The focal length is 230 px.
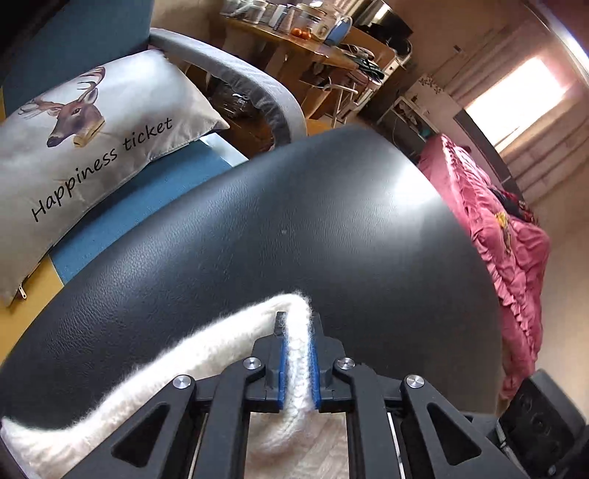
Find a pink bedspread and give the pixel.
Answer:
(490, 228)

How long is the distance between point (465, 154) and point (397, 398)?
2266mm

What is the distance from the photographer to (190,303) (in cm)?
11.4

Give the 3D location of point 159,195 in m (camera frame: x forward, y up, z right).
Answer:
(0.319, 0.105, -0.223)

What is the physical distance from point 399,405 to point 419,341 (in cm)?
15.3

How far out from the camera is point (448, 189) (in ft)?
2.82

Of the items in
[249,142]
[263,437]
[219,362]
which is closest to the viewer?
[263,437]

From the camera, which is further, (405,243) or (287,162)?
(405,243)

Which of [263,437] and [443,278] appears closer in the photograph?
[263,437]

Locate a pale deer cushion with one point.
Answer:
[92, 125]

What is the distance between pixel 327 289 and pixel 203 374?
10.2 cm

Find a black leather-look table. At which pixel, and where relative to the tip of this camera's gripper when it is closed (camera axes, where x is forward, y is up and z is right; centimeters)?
(331, 228), offset (5.7, 6.0, 3.2)

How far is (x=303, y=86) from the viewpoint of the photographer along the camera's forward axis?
686 mm

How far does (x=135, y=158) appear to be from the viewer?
0.907 ft

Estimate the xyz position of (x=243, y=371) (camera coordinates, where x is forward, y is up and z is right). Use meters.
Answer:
(0.072, -0.040, -0.018)

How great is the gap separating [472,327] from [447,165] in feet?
4.05

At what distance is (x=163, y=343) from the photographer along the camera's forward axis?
99mm

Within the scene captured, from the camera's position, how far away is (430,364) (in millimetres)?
180

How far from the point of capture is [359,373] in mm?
71

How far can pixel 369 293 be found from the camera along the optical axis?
17.8cm
